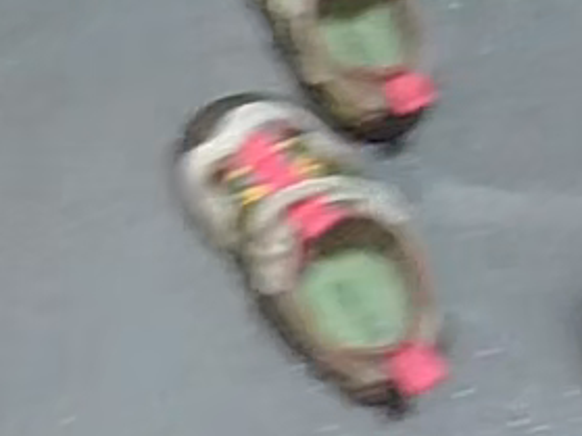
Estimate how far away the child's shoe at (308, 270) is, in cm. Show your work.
Edge pixels: (210, 102), (430, 389)
Physical span across the line of sight ≈ 16.0 cm
Span in the image = √((430 - 210)² + (389 - 102)²) = 362 px
Focal length ≈ 1180 px
Depth = focal length × physical span / span in the image = 1180 × 16.0 / 362 = 52.2 cm
